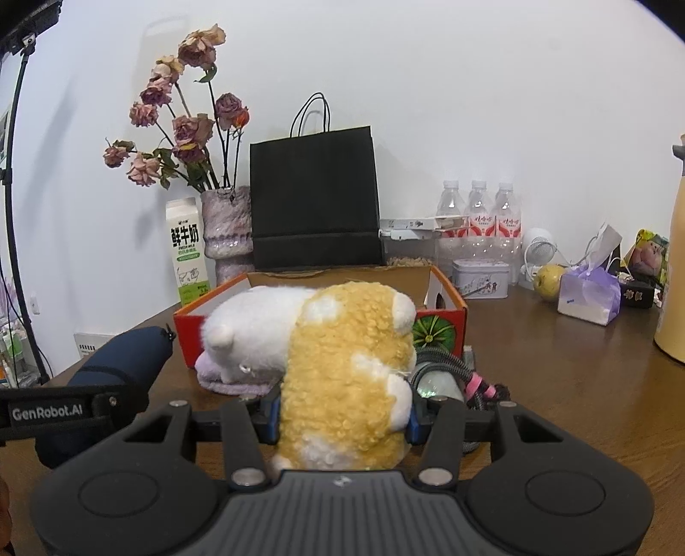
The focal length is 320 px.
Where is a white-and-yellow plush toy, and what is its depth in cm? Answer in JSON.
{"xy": [346, 392], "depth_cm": 10.1}
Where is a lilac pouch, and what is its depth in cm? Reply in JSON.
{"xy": [588, 294], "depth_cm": 39.7}
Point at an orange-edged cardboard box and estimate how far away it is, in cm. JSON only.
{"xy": [431, 332], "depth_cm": 30.5}
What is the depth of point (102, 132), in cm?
69.6
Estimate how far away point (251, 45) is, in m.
0.572
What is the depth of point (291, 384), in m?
0.109
